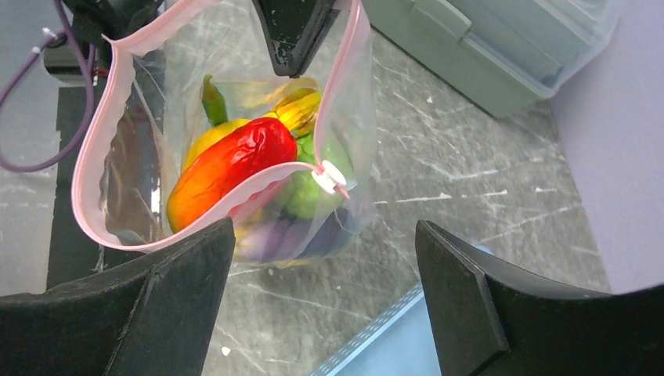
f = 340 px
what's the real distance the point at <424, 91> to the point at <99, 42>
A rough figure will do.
19 in

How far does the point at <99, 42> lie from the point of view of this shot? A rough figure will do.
16 in

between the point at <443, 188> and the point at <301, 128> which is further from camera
the point at <443, 188>

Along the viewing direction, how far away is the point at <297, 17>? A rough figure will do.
6 in

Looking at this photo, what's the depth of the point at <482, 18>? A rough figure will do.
20 in

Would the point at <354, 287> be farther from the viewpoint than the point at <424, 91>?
nope

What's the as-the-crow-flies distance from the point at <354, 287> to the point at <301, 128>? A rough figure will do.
11 in

